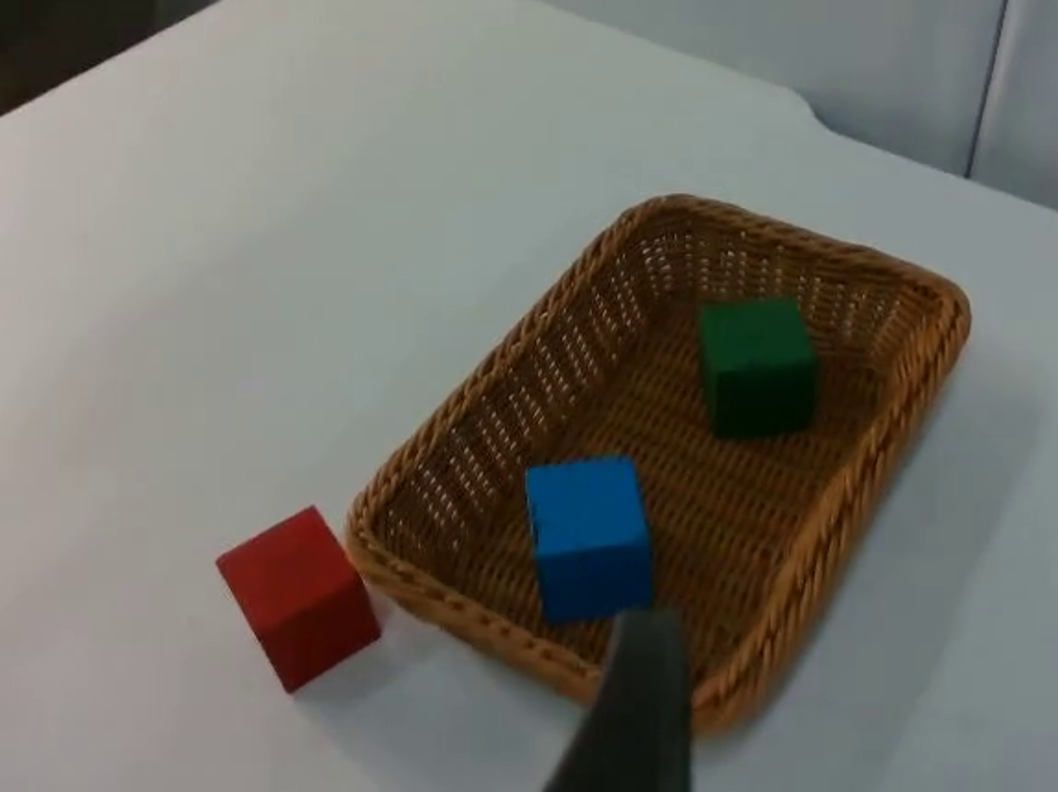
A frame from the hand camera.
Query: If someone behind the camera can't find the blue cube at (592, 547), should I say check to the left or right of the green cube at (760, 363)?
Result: left
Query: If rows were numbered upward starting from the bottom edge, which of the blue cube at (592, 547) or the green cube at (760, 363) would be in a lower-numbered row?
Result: the blue cube
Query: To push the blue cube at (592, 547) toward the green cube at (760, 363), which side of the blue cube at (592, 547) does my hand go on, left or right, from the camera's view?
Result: left
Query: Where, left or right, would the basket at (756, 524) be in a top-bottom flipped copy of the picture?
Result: right
